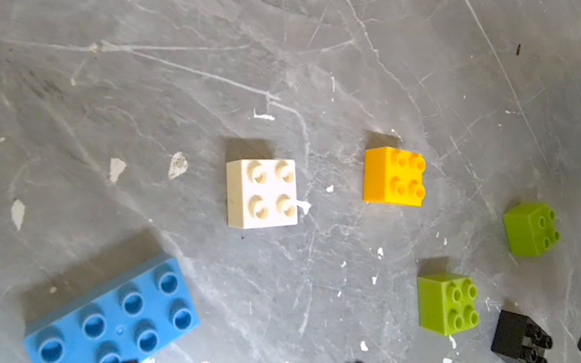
The estimated depth of the surface at (70,90) from the camera is 15.5 centimetres.
Judging by eye, the surface at (127,8) is 17.1 centimetres from the camera.
The z-distance from the camera to the surface at (127,355) is 14.9 centimetres.
The offset in depth of the surface at (231,176) relative to the surface at (22,124) is 4.9 centimetres.
